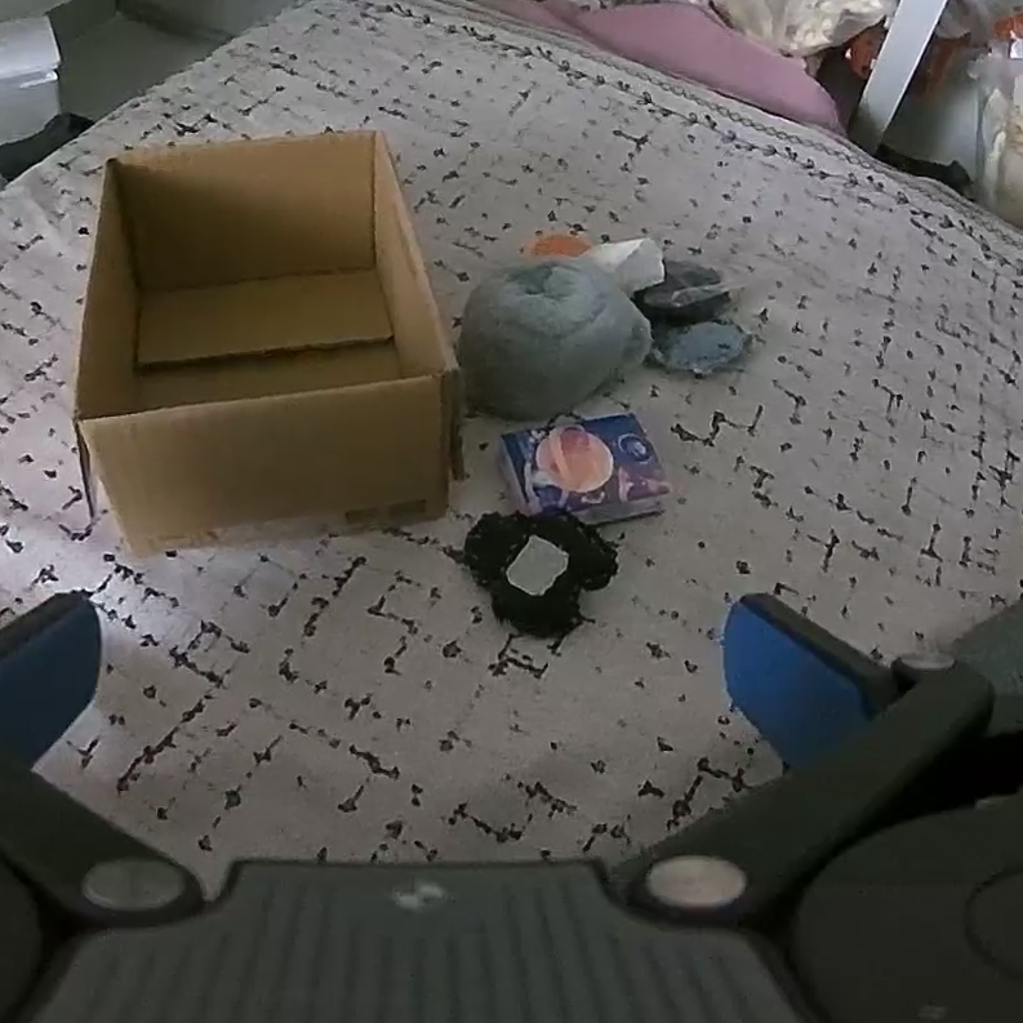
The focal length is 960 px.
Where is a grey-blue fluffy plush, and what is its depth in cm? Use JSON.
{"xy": [551, 336], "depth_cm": 46.7}
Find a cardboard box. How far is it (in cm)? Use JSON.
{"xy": [329, 405], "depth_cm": 37.7}
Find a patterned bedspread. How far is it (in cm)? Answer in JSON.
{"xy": [299, 697], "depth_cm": 38.7}
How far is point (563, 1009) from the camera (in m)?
0.048
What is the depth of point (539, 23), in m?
0.880
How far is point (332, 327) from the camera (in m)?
0.542
